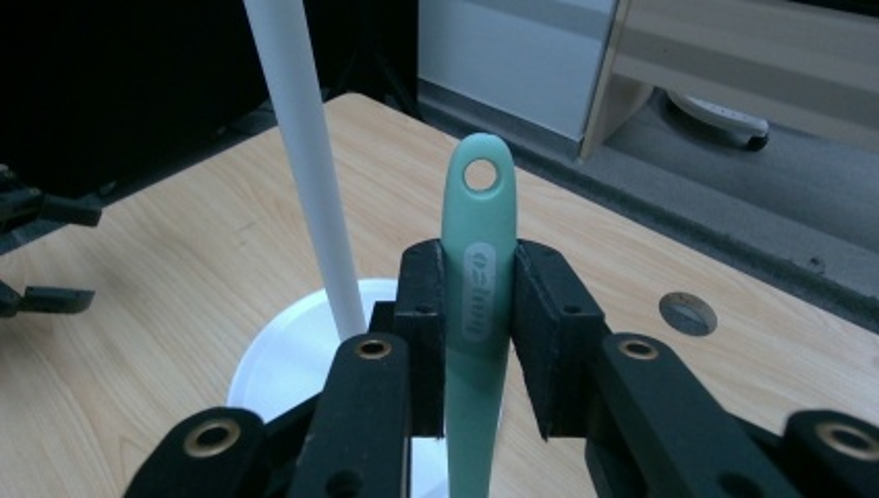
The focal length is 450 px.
the small dark disc how wide
Roughly is fine. 5 cm.
As seen in the photo, which lies farther from the camera: the small dark disc or the pole? The small dark disc.
Tell me the distance from the camera to the spatula. Roughly is fine. 11 cm.
